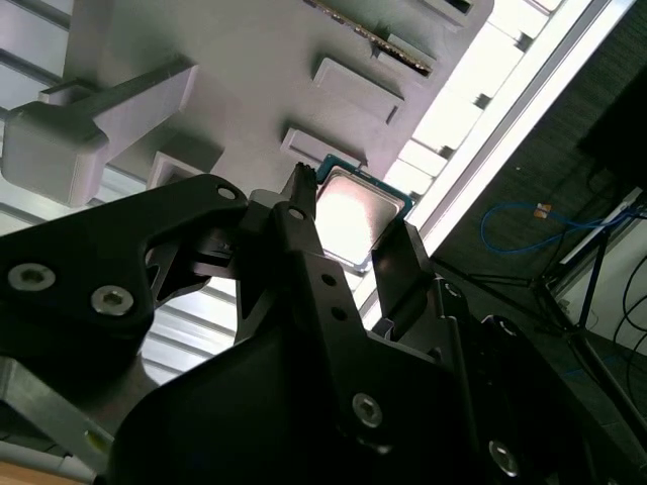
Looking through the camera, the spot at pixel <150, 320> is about 2.7 inches away.
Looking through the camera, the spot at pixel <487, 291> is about 52.0 inches away.
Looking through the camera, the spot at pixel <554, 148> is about 45.2 inches away.
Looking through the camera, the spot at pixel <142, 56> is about 9.7 inches away.
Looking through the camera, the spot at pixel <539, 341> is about 59.9 inches away.
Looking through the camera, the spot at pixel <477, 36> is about 9.5 inches away.
